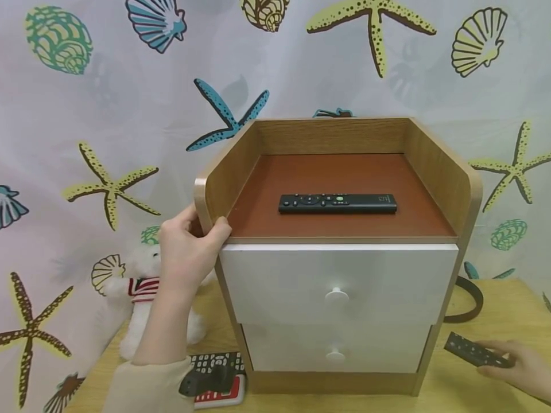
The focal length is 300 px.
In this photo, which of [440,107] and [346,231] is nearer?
[346,231]

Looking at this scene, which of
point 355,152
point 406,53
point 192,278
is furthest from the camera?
point 355,152

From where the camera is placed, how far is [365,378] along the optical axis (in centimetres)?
50.0

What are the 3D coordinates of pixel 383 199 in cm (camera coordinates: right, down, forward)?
(14.1, -1.0, 38.3)

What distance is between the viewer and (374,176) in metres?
0.471

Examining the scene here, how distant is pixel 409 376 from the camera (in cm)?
48.8

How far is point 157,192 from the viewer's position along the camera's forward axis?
694 millimetres

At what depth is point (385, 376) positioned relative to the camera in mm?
491

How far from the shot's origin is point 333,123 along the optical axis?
1.800 feet

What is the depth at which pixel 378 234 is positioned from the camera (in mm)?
344

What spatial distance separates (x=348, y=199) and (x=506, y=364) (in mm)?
399

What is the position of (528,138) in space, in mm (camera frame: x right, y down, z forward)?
(496, -148, 535)

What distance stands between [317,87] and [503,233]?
57.3cm

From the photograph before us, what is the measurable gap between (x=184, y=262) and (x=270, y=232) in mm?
99

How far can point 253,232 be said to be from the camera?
0.371 metres

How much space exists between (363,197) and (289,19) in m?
0.352

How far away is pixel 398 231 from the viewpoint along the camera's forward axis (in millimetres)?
344

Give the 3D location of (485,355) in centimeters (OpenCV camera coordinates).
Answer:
(34.1, 27.0, 45.5)

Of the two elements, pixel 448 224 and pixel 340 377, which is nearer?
pixel 448 224

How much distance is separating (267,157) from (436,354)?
0.584m

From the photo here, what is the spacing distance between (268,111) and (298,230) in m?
0.322

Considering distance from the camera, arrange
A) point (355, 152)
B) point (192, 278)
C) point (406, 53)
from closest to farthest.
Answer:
1. point (192, 278)
2. point (406, 53)
3. point (355, 152)

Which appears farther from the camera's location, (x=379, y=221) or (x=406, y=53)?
(x=406, y=53)
